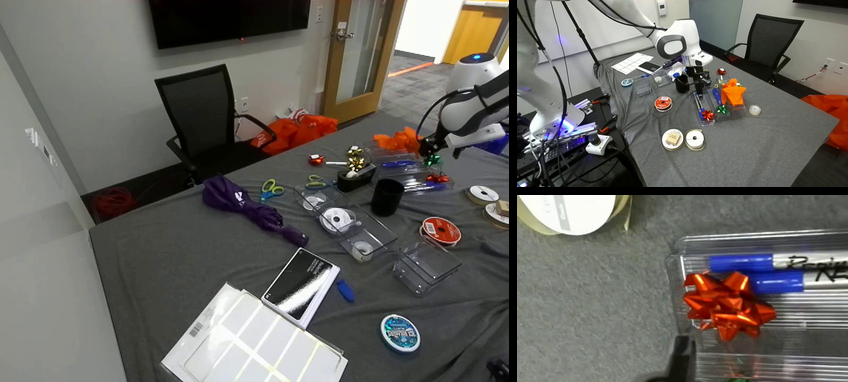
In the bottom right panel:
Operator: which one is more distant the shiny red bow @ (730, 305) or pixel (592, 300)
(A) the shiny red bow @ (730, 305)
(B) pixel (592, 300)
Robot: (B)
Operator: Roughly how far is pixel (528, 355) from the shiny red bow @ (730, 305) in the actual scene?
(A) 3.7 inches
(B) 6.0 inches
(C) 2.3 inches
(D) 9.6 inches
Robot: (D)
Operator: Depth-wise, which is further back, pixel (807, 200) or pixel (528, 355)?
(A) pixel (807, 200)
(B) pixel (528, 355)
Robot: (B)
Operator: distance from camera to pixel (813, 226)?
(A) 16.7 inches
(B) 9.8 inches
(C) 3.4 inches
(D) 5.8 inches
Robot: (B)
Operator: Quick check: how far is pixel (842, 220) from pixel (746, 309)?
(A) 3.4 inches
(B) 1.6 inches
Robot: (A)
